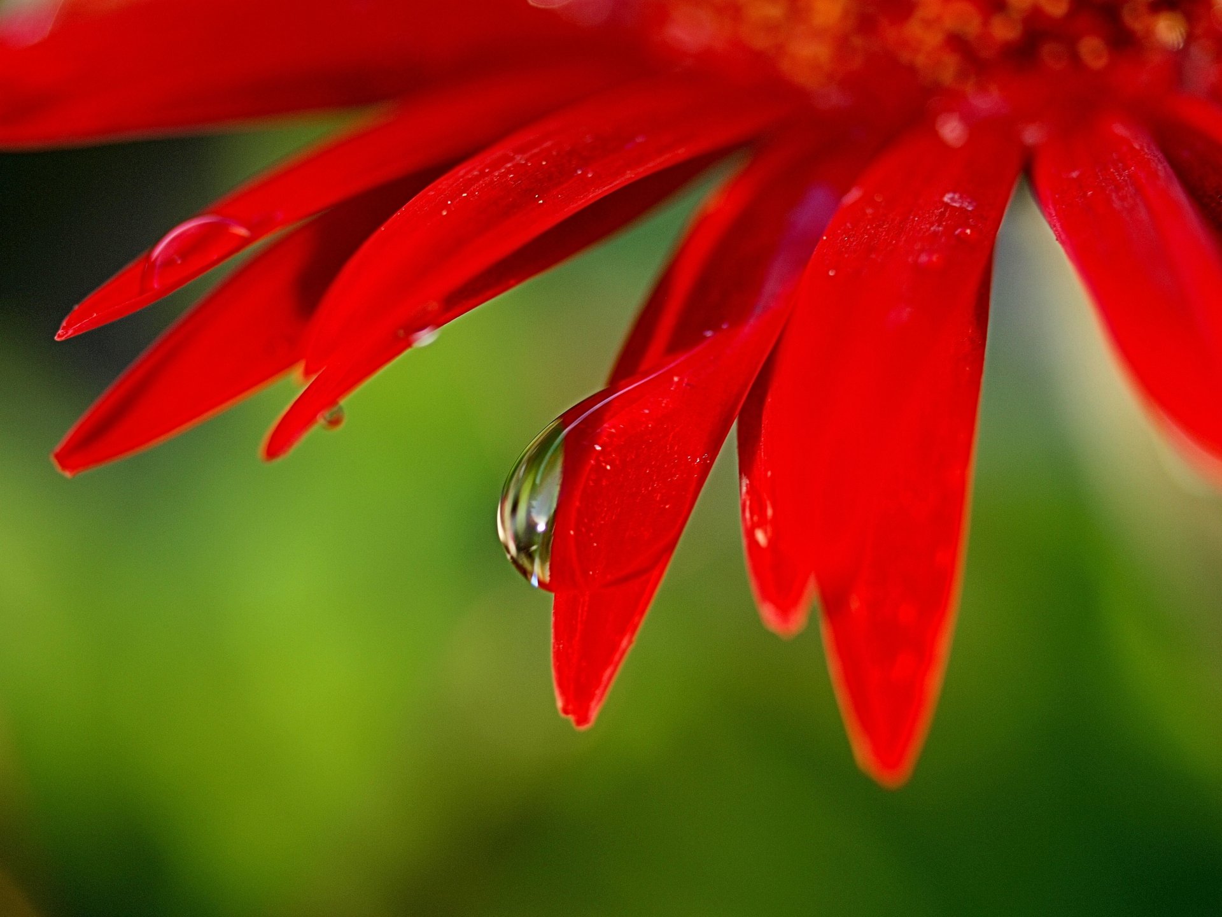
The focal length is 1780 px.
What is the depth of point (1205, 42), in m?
0.090
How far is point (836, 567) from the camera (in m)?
0.064
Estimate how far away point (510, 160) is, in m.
0.079
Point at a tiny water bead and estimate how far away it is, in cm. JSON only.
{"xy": [533, 505], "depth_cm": 7.3}
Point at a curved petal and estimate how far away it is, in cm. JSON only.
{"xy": [881, 432], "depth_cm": 6.5}
